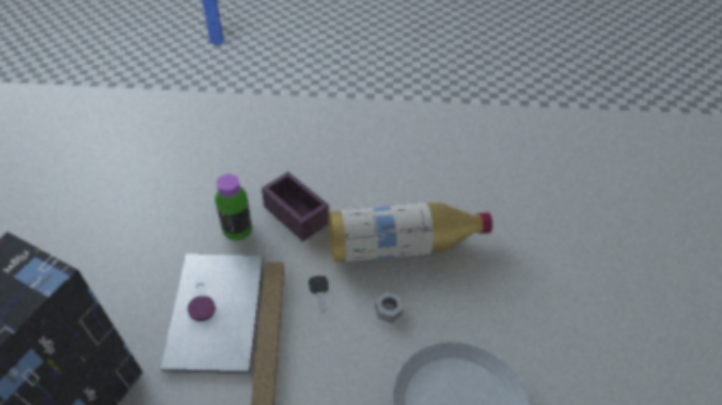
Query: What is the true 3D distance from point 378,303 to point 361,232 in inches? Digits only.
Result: 3.7
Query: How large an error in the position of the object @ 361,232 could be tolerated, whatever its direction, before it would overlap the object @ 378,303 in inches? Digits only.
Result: 2.0
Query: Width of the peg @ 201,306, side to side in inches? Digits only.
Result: 1.4
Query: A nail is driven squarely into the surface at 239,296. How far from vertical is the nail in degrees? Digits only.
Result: 0
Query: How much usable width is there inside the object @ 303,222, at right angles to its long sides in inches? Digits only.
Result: 1.5
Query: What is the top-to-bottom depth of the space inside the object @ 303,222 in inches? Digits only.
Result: 1.4
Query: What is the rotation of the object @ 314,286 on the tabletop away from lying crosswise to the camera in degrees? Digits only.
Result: 80
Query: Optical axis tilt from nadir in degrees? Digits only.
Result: 42
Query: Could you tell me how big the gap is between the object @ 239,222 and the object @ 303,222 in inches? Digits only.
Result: 1.2
